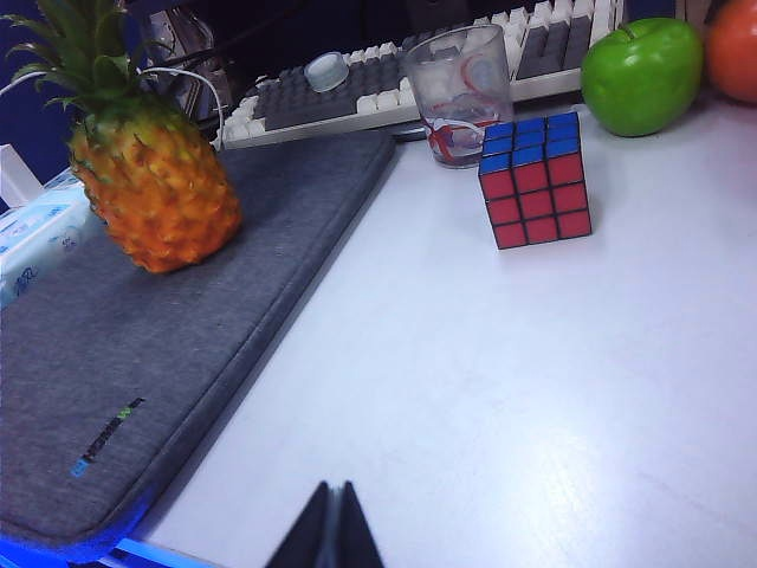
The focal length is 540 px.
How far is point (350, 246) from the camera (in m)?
0.415
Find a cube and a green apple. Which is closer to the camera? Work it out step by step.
Cube: at (532, 182), depth ≈ 31.8 cm
Green apple: at (642, 71), depth ≈ 36.8 cm
Depths: 31.8 < 36.8
Closer: cube
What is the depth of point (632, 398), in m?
0.239
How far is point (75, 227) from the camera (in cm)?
53.3
